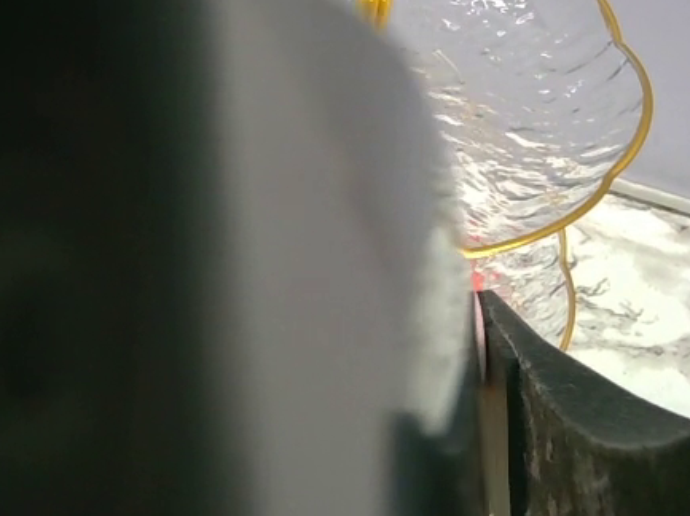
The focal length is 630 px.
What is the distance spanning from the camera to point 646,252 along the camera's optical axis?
1.456ft

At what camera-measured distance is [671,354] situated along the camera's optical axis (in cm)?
39.8

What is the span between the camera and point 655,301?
42.1 cm

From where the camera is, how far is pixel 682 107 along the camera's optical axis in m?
0.427

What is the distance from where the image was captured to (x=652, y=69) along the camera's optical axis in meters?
0.412

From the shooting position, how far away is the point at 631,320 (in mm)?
411

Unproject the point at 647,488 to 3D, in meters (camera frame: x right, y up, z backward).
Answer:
(0.022, -0.017, -0.045)

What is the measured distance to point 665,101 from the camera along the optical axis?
42.8 centimetres

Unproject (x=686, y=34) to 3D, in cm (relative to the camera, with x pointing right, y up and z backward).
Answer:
(22.6, 14.9, -38.4)

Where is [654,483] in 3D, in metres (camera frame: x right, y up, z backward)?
(0.022, -0.016, -0.044)

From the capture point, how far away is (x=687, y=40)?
387 mm

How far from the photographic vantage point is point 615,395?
0.081 meters
